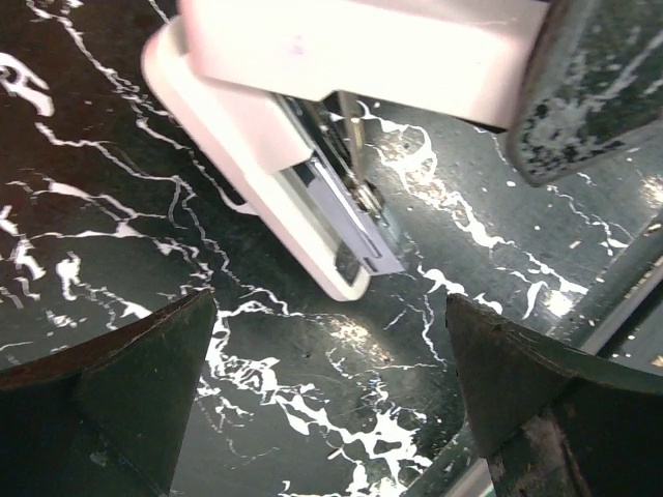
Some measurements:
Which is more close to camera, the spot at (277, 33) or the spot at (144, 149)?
spot at (277, 33)
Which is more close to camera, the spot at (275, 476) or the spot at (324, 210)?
spot at (324, 210)
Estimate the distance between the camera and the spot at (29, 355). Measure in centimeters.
20.2
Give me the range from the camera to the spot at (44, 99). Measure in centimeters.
18.0
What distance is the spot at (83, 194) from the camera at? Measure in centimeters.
19.0
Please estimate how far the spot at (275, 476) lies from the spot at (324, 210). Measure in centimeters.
17.8
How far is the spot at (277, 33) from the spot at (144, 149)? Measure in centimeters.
13.5
